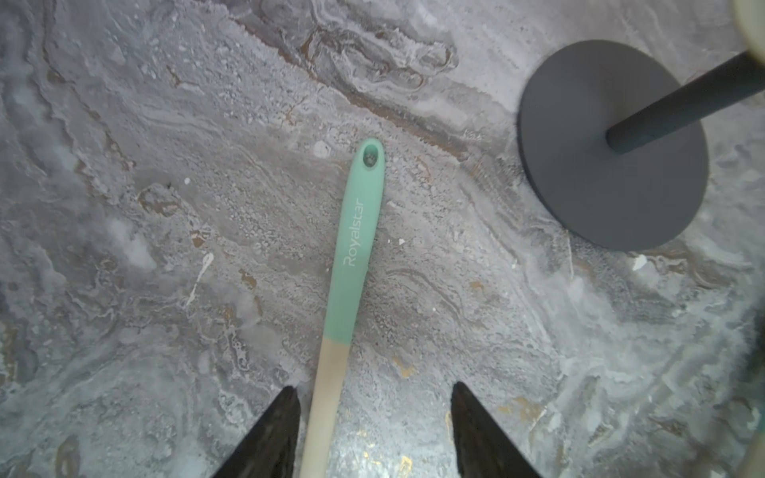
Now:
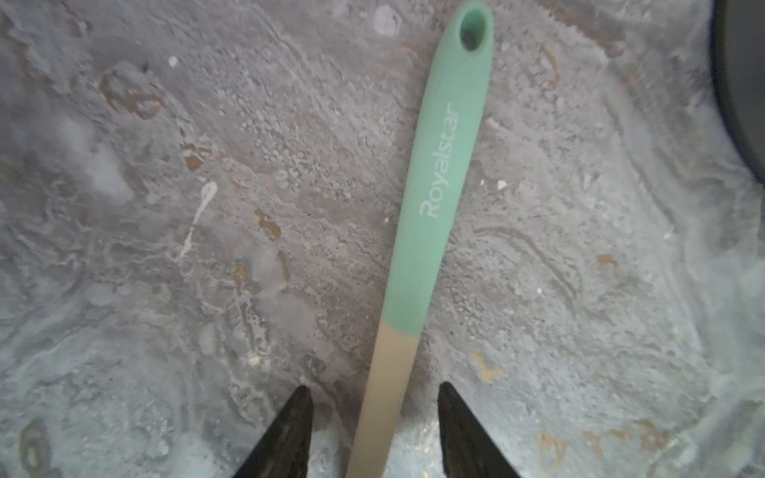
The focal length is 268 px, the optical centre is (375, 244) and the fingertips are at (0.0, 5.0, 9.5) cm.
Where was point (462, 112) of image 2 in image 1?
[366, 202]
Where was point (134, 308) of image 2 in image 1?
[151, 344]
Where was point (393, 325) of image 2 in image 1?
[331, 338]
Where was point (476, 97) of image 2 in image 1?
[374, 193]
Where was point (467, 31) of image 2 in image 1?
[367, 156]
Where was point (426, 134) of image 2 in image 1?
[345, 216]
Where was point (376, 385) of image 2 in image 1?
[322, 381]
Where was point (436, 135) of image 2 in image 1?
[351, 216]
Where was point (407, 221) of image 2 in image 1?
[336, 269]
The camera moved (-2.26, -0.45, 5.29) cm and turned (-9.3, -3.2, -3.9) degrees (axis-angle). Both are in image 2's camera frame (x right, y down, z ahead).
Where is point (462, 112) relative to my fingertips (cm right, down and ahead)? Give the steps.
Match in image 1: (366, 202)
Lens distortion: small
With the camera's turn undone = (366, 202) rotated by (9.3, 3.2, 3.9) degrees = (385, 156)
Shift in x = 385 - 462 = -77 px
Pixels from centre = 385 - 375 = 10 px
Depth = (focal length * move right - pixels from centre * move ahead) / shift = (268 * (-2.26) - 10 * 5.29) / (-77) = (-605.68 - 52.9) / (-77) = -658.58 / (-77) = 8.6 cm
Right of the camera ≈ 2.8 cm
Down from the camera ≈ -4.0 cm
Offset = (right, down, depth) - fingertips = (2.8, -4.0, 8.6) - (0.0, 5.0, 9.5) = (2.8, -9.0, -0.9) cm
Would closing now pinch that exact spot? no
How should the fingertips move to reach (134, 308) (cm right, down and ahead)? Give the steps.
Match in image 1: (151, 344)
Lens distortion: small
With the camera's turn undone = (151, 344) rotated by (9.3, 3.2, 3.9) degrees = (179, 280)
Shift in x = 179 - 134 = 45 px
Pixels from centre = 179 - 375 = -196 px
Depth = (focal length * move right - pixels from centre * move ahead) / shift = (268 * (-2.26) - (-196) * 5.29) / 45 = (-605.68 - (-1036.84)) / 45 = 431.16 / 45 = 9.6 cm
Right of the camera = (x - centre x) * depth / focal length = (134 - 375) * 9.6 / 268 = -8.6 cm
Down from the camera = (y - centre y) * depth / focal length = (308 - 244) * 9.6 / 268 = 2.3 cm
Offset = (right, down, depth) - fingertips = (-8.6, 2.3, 9.6) - (0.0, 5.0, 9.5) = (-8.6, -2.7, 0.1) cm
Would closing now pinch that exact spot? no
